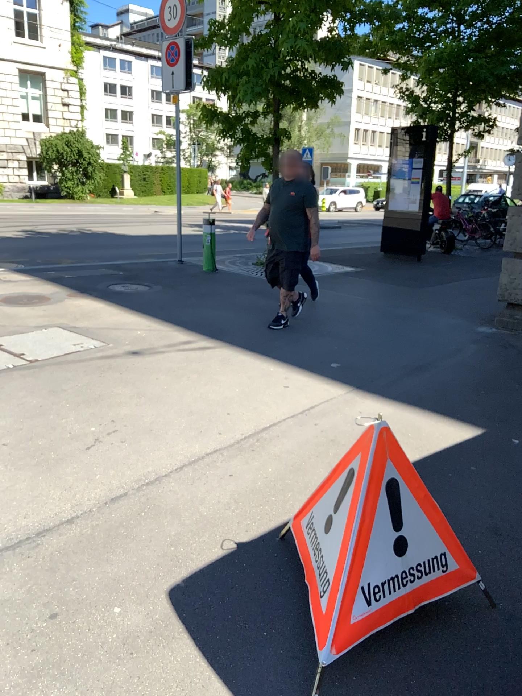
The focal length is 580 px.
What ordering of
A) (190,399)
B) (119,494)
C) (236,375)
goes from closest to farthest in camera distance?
(119,494), (190,399), (236,375)

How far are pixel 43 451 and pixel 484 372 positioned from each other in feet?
10.9

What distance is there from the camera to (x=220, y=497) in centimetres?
261

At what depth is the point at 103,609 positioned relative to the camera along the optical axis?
1925 millimetres

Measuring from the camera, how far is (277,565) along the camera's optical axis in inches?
85.2

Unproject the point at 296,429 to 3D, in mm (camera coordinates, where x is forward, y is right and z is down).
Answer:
(3359, 197, 482)

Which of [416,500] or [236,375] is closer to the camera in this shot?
[416,500]

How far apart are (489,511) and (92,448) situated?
1937 millimetres

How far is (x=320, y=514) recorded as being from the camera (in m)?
1.90

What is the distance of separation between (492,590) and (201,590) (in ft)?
3.46

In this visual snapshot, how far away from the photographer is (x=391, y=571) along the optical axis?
5.82 ft

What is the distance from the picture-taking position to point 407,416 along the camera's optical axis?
366 centimetres

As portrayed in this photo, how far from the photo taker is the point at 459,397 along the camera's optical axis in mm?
4047

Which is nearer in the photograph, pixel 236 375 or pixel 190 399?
pixel 190 399

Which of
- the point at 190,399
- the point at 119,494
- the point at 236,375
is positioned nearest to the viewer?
the point at 119,494

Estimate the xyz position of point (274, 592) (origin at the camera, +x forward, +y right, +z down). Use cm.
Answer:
(203, 4, 86)

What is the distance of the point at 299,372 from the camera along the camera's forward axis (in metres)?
4.36

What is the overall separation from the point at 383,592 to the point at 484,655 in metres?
0.39

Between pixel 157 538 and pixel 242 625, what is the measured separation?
0.56 metres

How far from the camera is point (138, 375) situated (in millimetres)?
4086

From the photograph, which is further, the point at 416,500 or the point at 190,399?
the point at 190,399

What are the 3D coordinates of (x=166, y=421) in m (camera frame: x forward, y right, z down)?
(3.35, -0.55, 0.43)

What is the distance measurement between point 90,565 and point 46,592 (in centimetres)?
18
